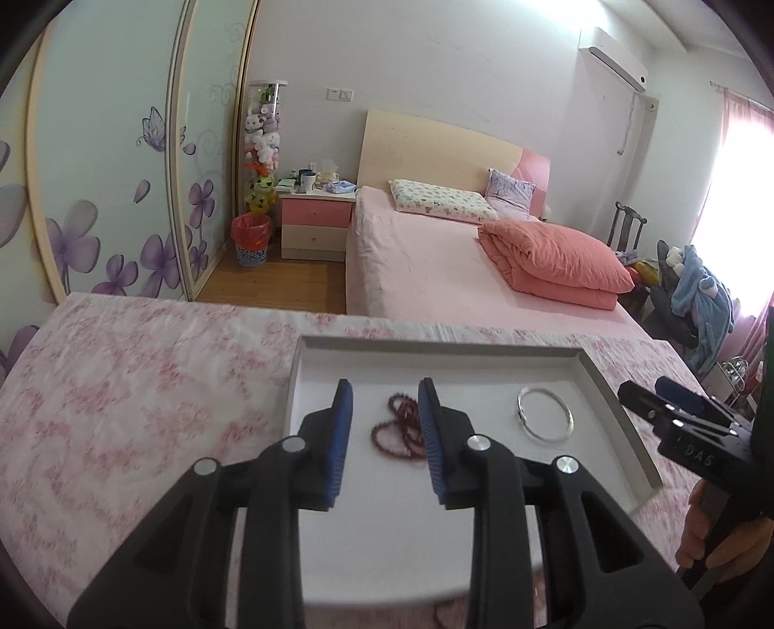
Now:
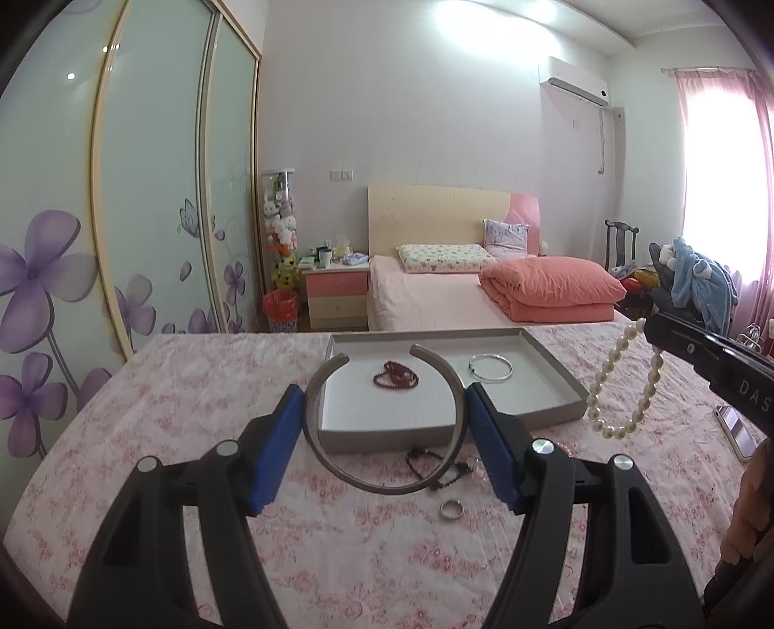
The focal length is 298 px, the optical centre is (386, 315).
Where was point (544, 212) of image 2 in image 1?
[554, 176]
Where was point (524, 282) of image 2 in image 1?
[535, 250]
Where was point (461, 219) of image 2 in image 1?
[465, 163]
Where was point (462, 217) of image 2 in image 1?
[467, 161]
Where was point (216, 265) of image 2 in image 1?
[181, 183]
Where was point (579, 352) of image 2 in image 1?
hidden
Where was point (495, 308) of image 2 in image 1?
[493, 270]
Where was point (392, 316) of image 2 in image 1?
[377, 262]
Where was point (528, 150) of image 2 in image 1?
[551, 109]
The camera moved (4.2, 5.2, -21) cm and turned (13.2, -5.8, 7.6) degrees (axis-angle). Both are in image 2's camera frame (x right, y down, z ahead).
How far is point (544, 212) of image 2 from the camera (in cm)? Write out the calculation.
Match in image 1: (554, 176)
Lens distortion: too large to triangulate
Depth by eye ≈ 233.3 cm
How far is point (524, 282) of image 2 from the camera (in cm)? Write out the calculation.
Match in image 1: (535, 250)
Lens distortion: too large to triangulate
Depth by eye ≈ 122.2 cm
